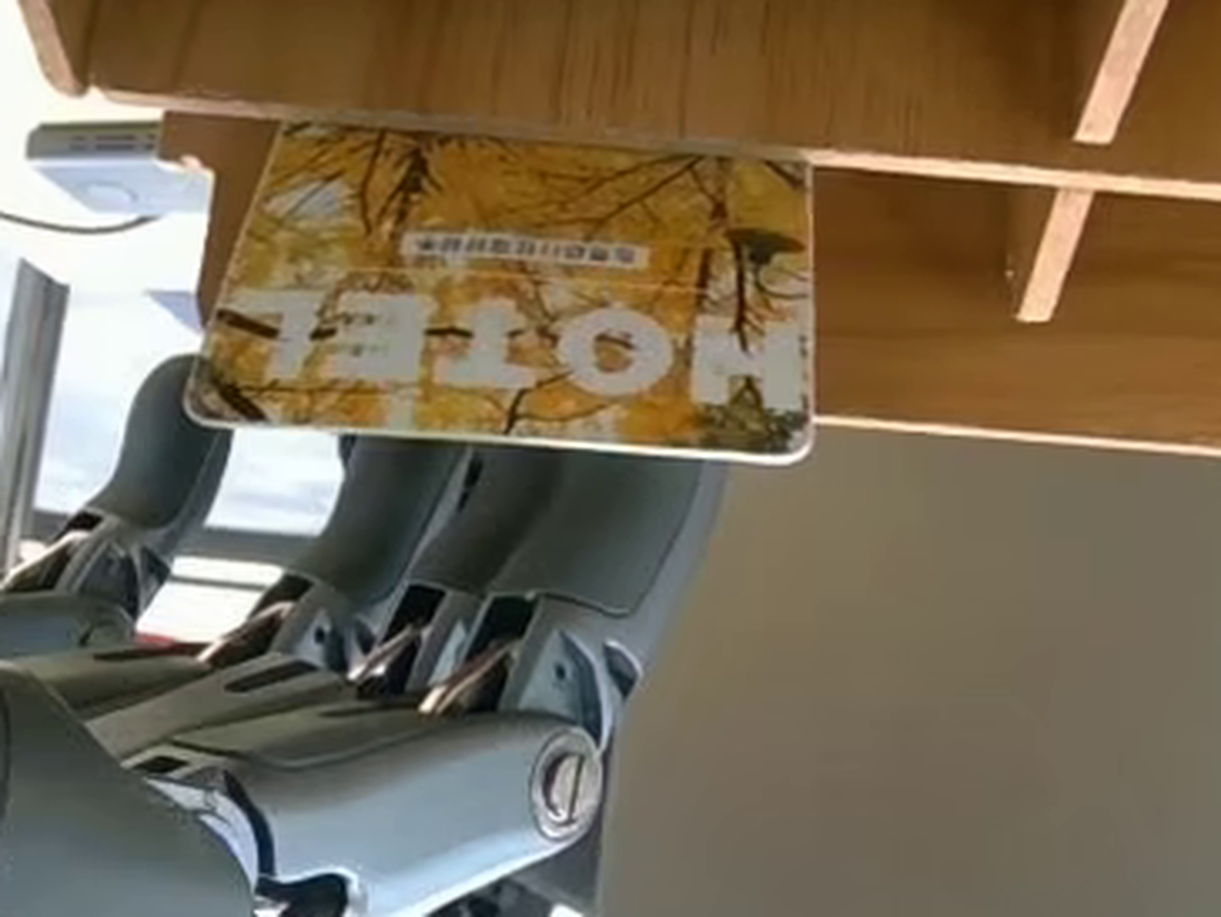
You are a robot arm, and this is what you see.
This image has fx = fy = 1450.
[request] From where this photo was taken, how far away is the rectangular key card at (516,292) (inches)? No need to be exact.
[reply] Along the camera's viewing axis, the rectangular key card at (516,292) is 5 in out.
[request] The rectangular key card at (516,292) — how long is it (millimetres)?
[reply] Measured along its longest side, the rectangular key card at (516,292) is about 57 mm.
